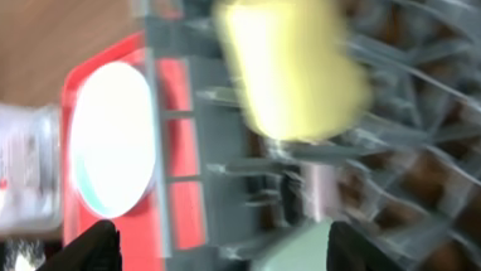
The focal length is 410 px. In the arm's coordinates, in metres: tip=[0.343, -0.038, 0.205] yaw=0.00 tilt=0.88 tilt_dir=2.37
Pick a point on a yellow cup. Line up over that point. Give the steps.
Yellow cup: pixel (299, 80)
Going straight down, the gripper lands at: (447, 183)
Error right in the picture ≈ -0.050 m
Error up in the picture ≈ 0.059 m
Picture right, in the arm's axes = (cos(yaw), sin(yaw)) = (cos(0.00), sin(0.00)) = (1.000, 0.000)
Picture up, in the arm's axes = (-sin(yaw), cos(yaw)) = (0.000, 1.000)
Move = error right * picture right + error up * picture up = -0.050 * (1.000, 0.000) + 0.059 * (0.000, 1.000) = (-0.050, 0.059) m
Target = tip + move = (0.343, -0.038) + (-0.050, 0.059) = (0.293, 0.021) m
Distance to move = sqrt((-0.050)^2 + 0.059^2) = 0.077 m
Already lined up (within 0.02 m)? 0.077 >= 0.02, so no
